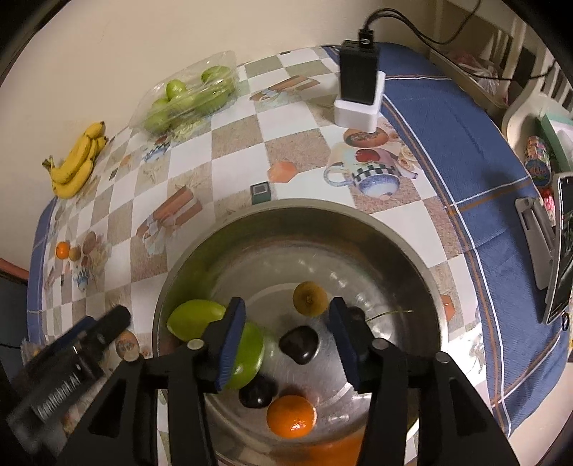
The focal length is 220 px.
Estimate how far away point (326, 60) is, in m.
0.276
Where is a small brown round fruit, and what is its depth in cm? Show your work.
Position in the image: (309, 296)
Edge pixels: (302, 283), (318, 315)
Size in the image = √((318 - 302)² + (315 - 283)²) = 36 px
Physical size ≈ 2.8 cm
Distance from the camera = focal length × physical size / size in the image = 220 × 2.8 / 36 = 17.1 cm
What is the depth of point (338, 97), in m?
0.201
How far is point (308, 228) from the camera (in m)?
0.176
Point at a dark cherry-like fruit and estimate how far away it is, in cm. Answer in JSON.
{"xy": [299, 343], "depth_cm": 14.4}
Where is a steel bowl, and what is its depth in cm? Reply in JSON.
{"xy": [267, 248], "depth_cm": 18.9}
